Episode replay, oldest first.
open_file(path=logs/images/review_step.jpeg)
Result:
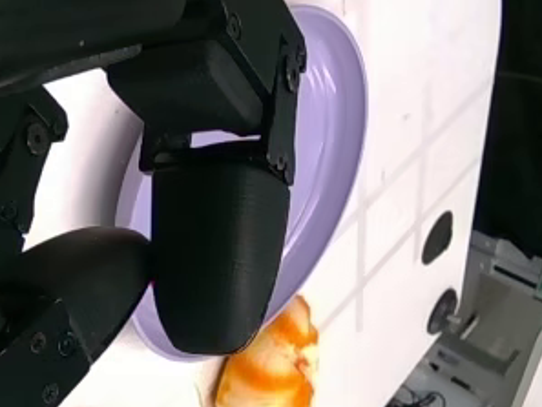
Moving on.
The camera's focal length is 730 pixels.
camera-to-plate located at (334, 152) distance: 47 cm
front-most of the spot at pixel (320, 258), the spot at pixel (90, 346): The spot at pixel (90, 346)
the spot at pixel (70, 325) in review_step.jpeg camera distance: 11 cm
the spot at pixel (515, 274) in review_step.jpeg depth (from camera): 115 cm
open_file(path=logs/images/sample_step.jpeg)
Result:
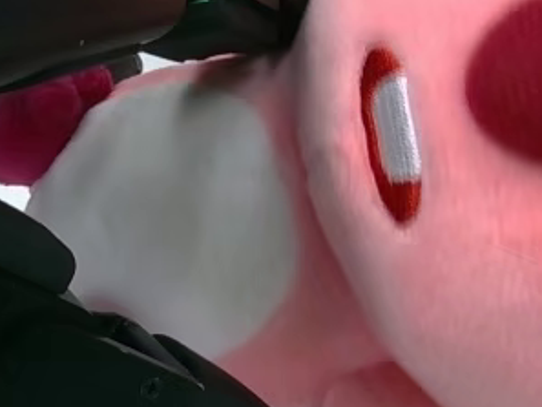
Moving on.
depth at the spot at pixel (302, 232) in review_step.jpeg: 48 cm
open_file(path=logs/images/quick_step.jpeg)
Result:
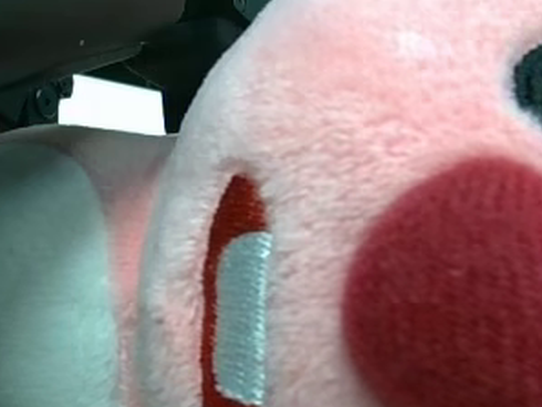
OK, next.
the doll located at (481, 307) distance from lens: 6 cm
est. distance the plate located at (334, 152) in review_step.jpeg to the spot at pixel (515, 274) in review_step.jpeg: 77 cm
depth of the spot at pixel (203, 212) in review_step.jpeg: 13 cm
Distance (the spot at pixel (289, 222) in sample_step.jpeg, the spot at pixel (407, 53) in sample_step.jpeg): 3 cm
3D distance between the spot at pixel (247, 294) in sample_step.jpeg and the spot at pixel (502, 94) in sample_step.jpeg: 5 cm
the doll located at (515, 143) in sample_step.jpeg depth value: 10 cm
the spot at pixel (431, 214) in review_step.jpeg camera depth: 70 cm
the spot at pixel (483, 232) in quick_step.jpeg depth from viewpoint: 6 cm
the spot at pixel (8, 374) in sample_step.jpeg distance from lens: 9 cm
